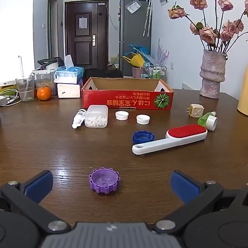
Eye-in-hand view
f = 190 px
The camera sees the plug adapter at (196,110) at a depth of 61.8 cm.
The blue cap at (143,136) lies at roughly 47.1 cm from the camera.
From the lens, the purple cap at (104,180) is about 32.9 cm away.
Of the white tube at (79,118) and the open red cardboard box at (127,100), the one in front from the camera's view is the white tube.
Of the two, the red-and-white lint brush at (170,138) and pixel (80,198), the farther is the red-and-white lint brush at (170,138).
The vector from the plug adapter at (196,110) to the open red cardboard box at (127,100) has a length of 25.0 cm.
